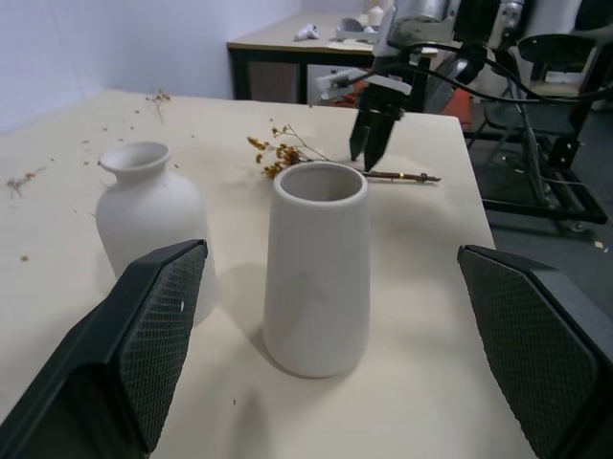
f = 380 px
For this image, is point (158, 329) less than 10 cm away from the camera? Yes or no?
yes
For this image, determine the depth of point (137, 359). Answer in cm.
6.3 cm
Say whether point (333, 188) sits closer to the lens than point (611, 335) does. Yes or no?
no
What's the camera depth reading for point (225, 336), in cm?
27.8 cm
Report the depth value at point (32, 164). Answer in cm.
52.1 cm
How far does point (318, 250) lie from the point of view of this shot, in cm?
20.3 cm
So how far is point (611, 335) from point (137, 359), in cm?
7.8 cm
